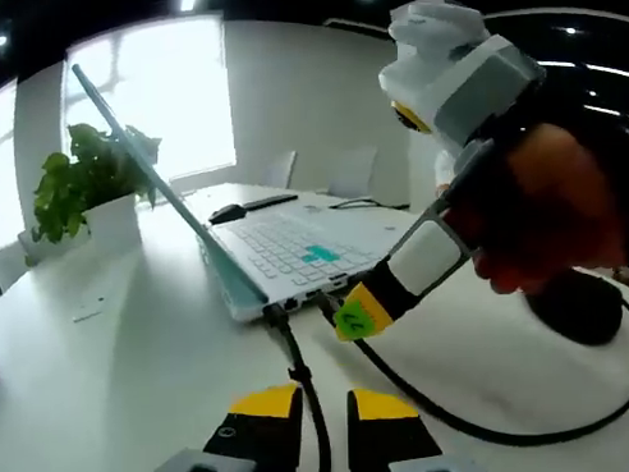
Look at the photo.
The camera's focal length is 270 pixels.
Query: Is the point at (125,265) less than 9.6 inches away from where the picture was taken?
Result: no
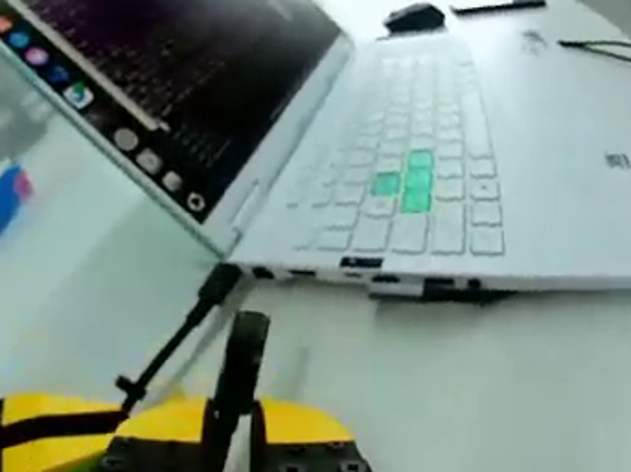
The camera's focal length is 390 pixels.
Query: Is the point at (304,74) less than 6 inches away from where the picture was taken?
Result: no
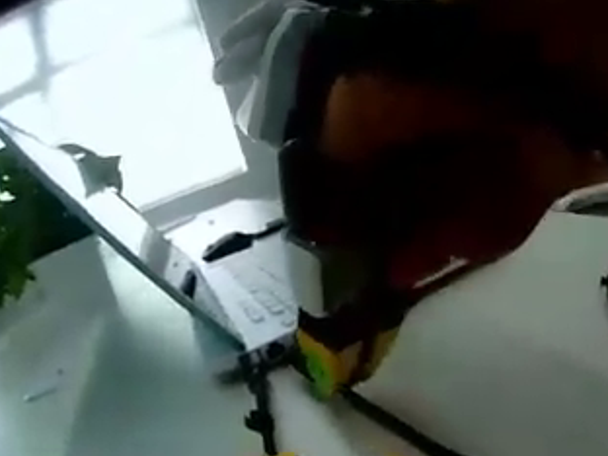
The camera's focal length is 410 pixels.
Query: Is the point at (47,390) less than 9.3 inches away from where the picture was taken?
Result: no
